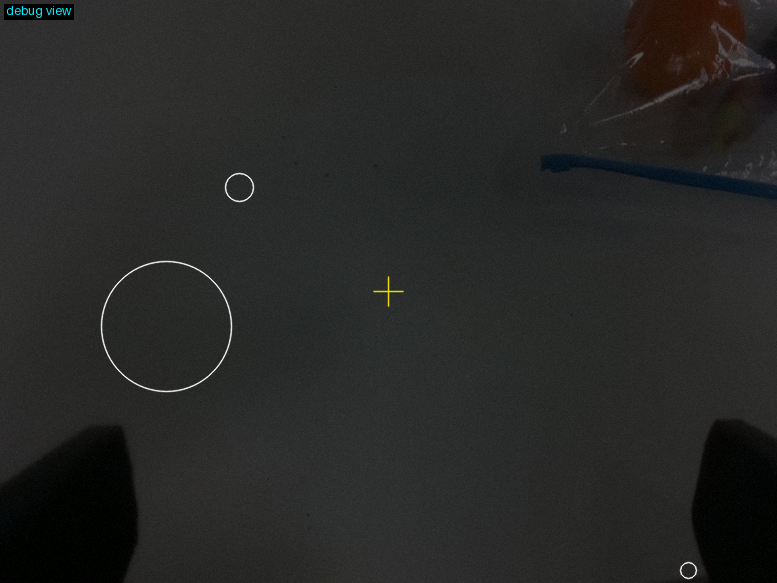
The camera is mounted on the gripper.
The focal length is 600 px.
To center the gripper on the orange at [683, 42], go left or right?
right
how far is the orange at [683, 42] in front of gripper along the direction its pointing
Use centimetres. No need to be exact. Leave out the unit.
22
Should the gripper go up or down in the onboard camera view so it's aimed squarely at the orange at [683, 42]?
up
